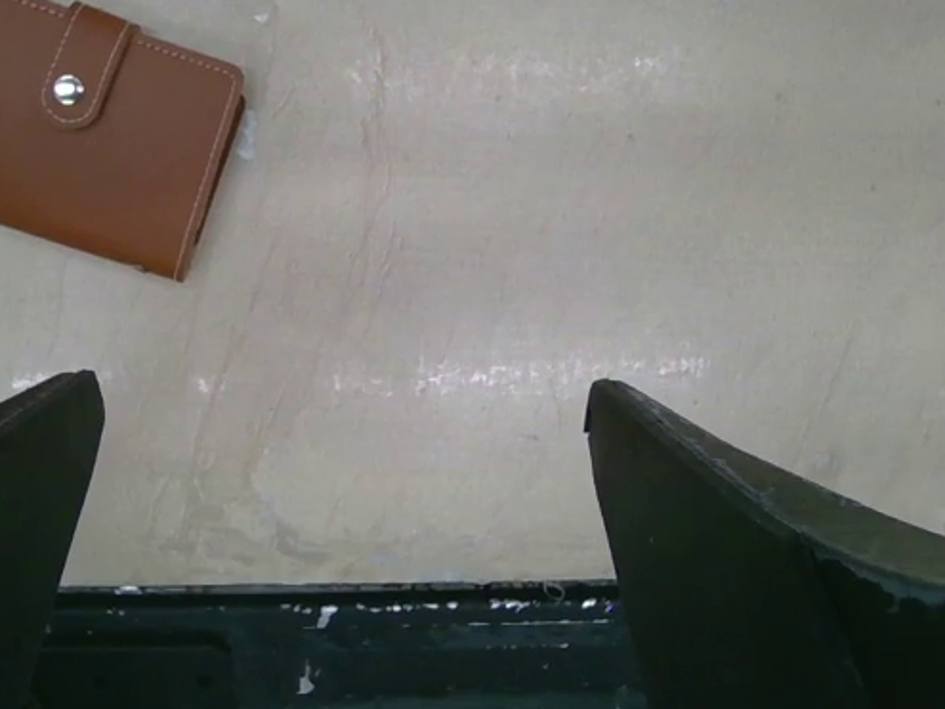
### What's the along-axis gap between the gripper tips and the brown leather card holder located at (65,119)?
13.4 cm

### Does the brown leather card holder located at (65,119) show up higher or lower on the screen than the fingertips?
Higher

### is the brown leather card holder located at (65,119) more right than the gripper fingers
No

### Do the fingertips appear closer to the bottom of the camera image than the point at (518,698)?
No

